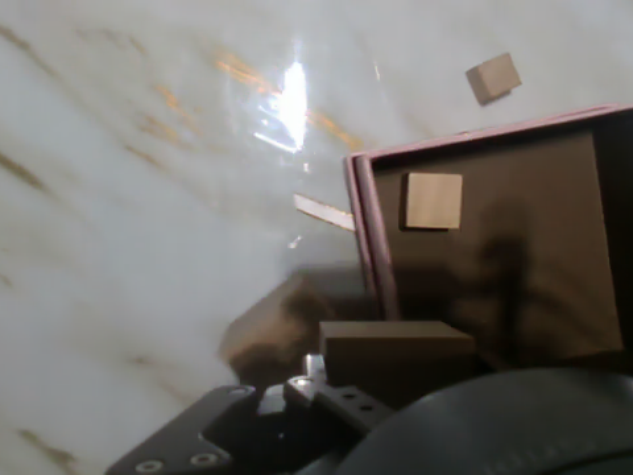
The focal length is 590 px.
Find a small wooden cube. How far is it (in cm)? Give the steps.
Location: (493, 77)
Edge pixels: (486, 63), (503, 96)
Apparent span = √((503 − 486)² + (96 − 63)²) = 37 px
True span ≈ 2.0 cm
Depth = focal length × true span / apparent span = 590 × 2.0 / 37 = 31.9 cm
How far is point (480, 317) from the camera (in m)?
0.366
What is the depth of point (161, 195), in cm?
36.0
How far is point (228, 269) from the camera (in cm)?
36.6
